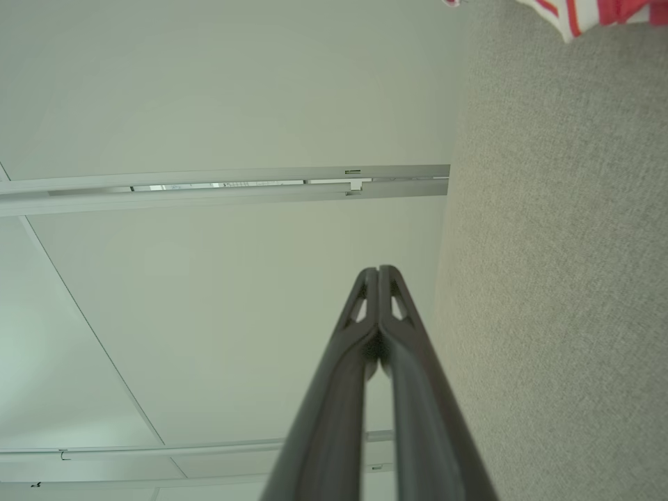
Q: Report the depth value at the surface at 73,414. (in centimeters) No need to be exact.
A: 116 centimeters
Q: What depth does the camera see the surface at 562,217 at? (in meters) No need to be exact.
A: 0.19 meters
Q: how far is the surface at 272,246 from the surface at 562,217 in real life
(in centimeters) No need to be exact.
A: 73 centimeters
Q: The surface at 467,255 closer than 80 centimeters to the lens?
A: Yes
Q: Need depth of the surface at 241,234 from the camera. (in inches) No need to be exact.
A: 33 inches
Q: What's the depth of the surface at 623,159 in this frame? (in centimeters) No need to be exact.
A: 14 centimeters
